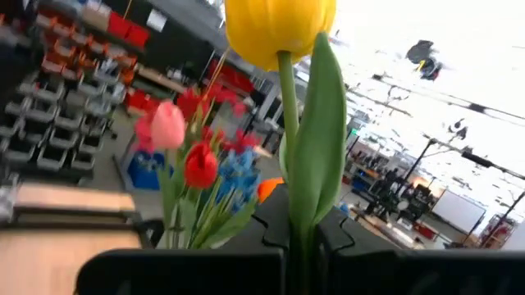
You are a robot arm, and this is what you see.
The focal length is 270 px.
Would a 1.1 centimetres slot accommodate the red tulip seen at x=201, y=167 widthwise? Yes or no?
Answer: no
